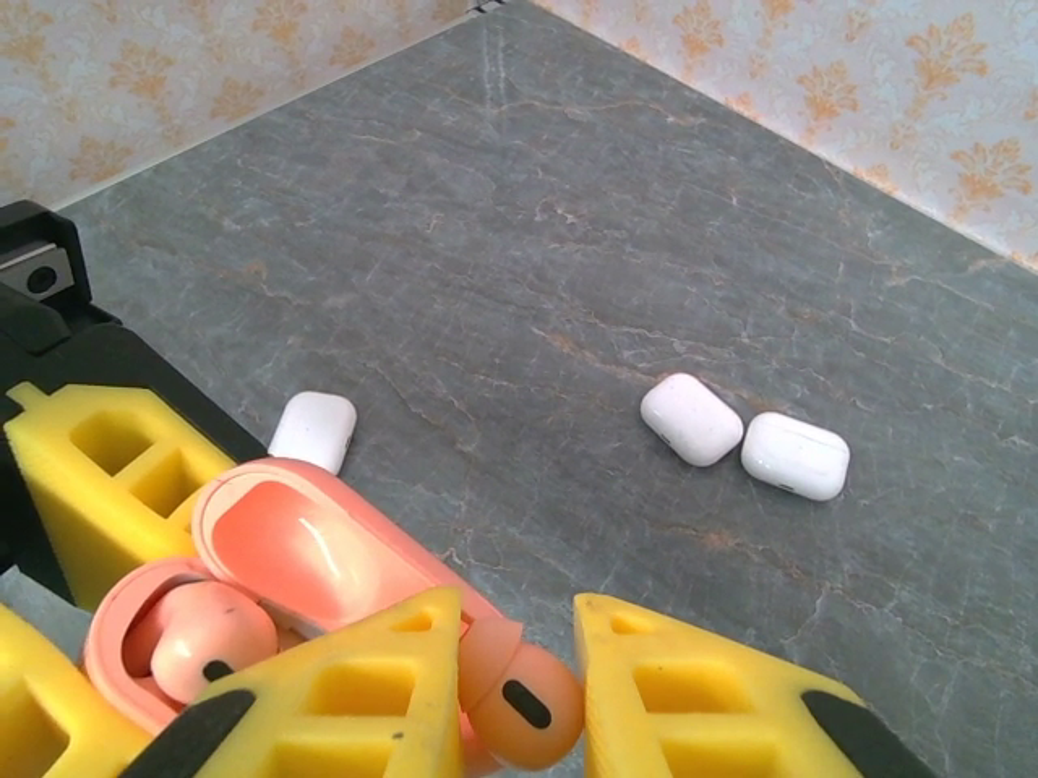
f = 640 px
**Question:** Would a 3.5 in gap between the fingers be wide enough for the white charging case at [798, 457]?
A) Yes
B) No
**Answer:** A

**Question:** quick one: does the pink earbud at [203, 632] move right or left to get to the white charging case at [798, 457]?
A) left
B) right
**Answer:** B

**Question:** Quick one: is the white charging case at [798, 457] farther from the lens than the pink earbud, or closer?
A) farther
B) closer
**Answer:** A

